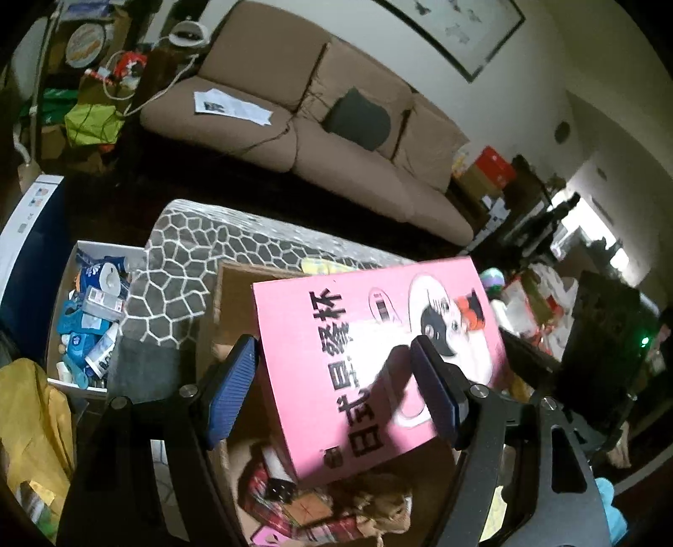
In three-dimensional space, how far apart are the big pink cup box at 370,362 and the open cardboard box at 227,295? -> About 158 millimeters apart.
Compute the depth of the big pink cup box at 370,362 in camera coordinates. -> Roughly 114 millimeters.
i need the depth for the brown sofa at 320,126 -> Somewhere near 1150 millimeters.
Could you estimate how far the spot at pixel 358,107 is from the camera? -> 1095 millimeters or so.
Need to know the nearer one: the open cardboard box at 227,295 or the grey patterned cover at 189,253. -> The open cardboard box is closest.
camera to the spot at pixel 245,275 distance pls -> Roughly 207 millimeters from the viewpoint.
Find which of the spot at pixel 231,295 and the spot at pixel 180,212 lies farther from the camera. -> The spot at pixel 180,212 is further away.
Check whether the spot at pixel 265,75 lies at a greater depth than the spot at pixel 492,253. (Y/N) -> N.
